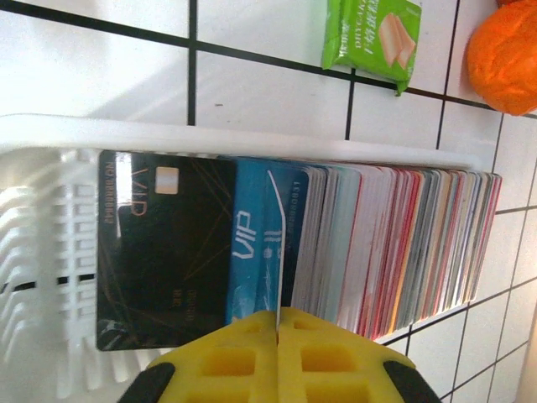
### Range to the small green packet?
179 millimeters

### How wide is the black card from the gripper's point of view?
51 millimeters

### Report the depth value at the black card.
130 millimeters

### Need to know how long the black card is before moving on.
80 millimeters

